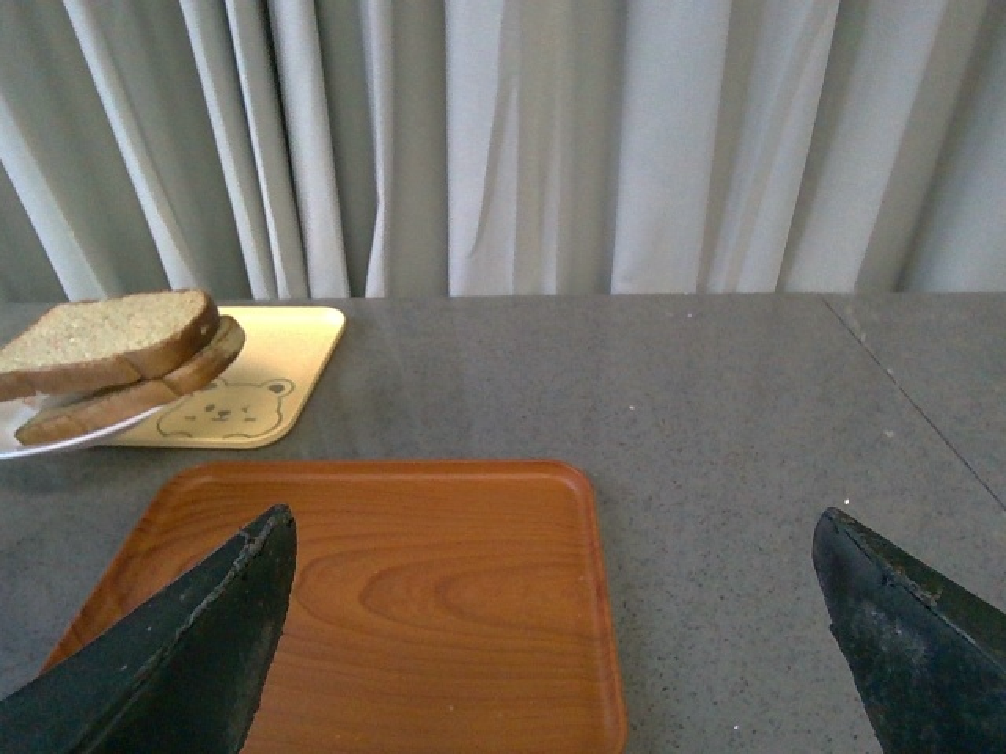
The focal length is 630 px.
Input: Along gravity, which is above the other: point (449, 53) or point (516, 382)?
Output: point (449, 53)
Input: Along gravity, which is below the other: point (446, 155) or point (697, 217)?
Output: point (697, 217)
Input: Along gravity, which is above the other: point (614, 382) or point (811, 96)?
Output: point (811, 96)
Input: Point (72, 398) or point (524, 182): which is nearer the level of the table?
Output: point (72, 398)
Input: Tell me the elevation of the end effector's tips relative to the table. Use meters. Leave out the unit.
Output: 0.243
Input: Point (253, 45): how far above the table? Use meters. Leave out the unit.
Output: 0.263
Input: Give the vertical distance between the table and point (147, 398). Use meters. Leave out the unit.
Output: 0.081
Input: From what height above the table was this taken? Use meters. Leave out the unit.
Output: 0.318
